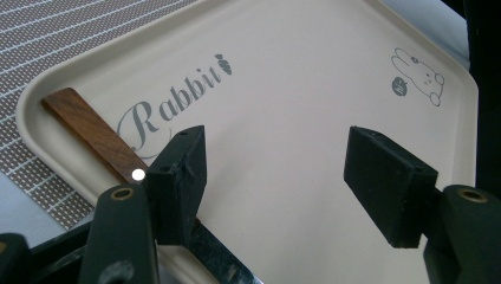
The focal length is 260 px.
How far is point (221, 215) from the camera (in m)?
0.140
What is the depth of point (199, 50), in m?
0.191
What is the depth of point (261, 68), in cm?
20.7
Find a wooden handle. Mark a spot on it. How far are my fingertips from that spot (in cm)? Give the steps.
Where the fingertips would meet: at (273, 146), depth ≈ 11.2 cm
Wooden handle: at (63, 103), depth ≈ 12.8 cm
Forward = object depth − fingertip depth = 12.8 − 11.2 = 1.6 cm
Right of the fingertips ≈ -10.4 cm
Down from the fingertips ≈ -2.1 cm
Straight-line distance = √(forward² + right² + down²) = √(1.6² + (-10.4)² + (-2.1)²) = 10.7 cm
